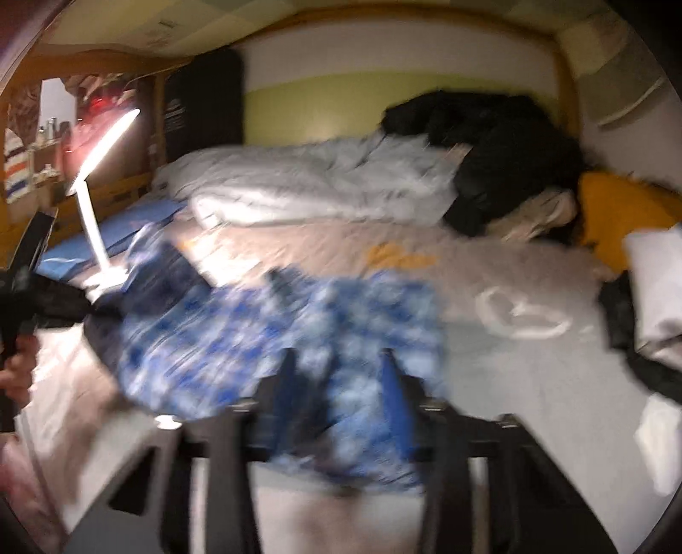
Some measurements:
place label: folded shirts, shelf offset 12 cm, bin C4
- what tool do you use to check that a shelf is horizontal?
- a spirit level
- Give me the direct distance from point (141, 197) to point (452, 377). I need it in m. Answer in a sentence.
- The distance from point (141, 197) to point (452, 377) is 1.434m.
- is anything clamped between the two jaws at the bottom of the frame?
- No clear grip visible, the jaws look open in front of the blue checked cloth.
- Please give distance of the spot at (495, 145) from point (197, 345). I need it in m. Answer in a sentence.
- The straight-line distance between the spot at (495, 145) and point (197, 345) is 0.730m.
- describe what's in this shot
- A blurry wide-angle view of a bed with a blue and white checked cloth in front of open black gripper jaws, a lit lamp and a hand with another black device at left, and grey bedding and a dark pile behind.
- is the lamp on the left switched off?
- No, it's lit.
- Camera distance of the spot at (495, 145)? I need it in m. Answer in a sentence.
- The spot at (495, 145) has a depth from the camera of 0.501m.
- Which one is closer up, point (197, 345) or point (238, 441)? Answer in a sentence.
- Comparing how far point (197, 345) and point (238, 441) are from the camera, the nearer is point (238, 441).
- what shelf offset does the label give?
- 12 cm
